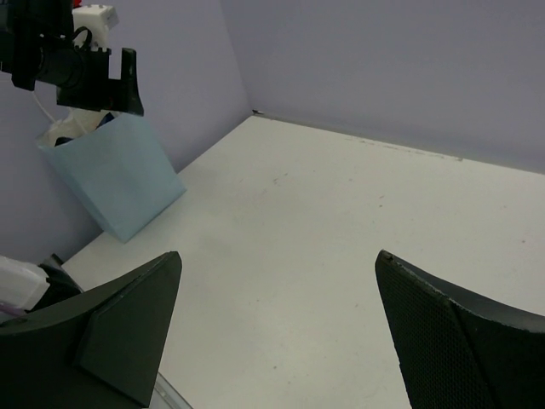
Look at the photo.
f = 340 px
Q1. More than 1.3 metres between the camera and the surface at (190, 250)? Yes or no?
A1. no

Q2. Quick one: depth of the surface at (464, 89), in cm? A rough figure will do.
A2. 68 centimetres

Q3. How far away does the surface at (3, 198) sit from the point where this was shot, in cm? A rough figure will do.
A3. 70 centimetres

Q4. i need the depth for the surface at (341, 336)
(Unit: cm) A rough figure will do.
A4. 51 centimetres

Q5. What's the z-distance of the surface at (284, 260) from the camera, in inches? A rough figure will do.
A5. 25 inches

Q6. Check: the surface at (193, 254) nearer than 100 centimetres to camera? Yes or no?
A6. yes

